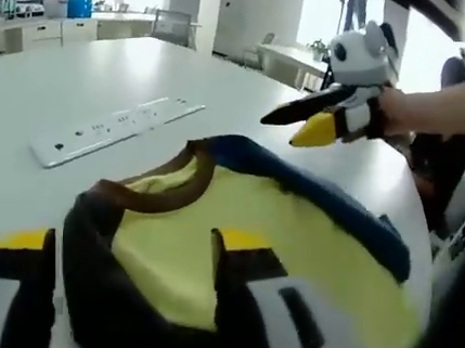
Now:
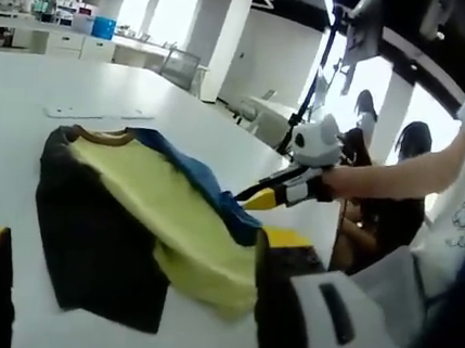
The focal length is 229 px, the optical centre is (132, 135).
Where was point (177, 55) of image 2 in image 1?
[164, 17]
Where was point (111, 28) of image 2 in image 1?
[88, 5]
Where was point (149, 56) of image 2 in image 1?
[134, 25]
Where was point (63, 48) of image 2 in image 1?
[41, 39]
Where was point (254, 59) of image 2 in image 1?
[241, 5]
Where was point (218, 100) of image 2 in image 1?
[214, 54]
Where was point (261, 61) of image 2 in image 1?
[250, 6]
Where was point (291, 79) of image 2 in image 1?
[284, 19]
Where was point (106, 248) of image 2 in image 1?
out of view
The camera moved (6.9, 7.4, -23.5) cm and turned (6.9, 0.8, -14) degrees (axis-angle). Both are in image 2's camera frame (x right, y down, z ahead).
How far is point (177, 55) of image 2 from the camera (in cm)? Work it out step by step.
Same point in image 1: (164, 17)
Lens distortion: too large to triangulate
Depth by eye ~ 300.7 cm
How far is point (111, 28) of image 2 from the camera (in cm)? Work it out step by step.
Same point in image 1: (88, 5)
Lens distortion: too large to triangulate
Depth by eye ~ 251.5 cm
